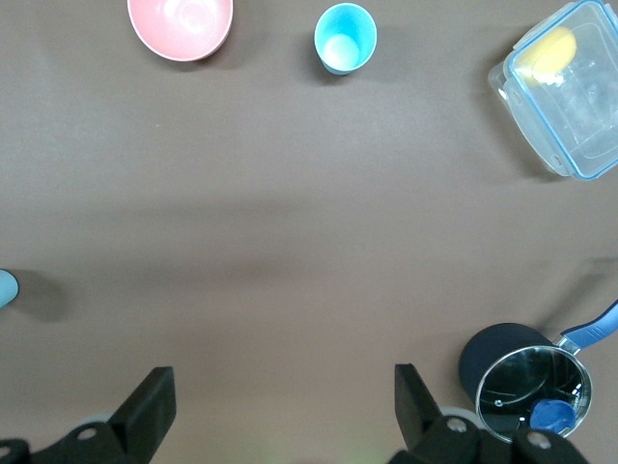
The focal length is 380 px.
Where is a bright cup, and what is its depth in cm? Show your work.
Pixel: (346, 33)
Opposite edges: (317, 51), (374, 22)
Size in pixels = √((374 - 317)² + (51 - 22)²) = 64 px
Actual size ≈ 8.2 cm
Depth = focal length · actual size / size in pixels = 380 · 8.2 / 64 = 48.7 cm
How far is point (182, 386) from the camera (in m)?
0.648
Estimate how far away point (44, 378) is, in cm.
64.7
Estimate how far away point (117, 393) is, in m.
0.652
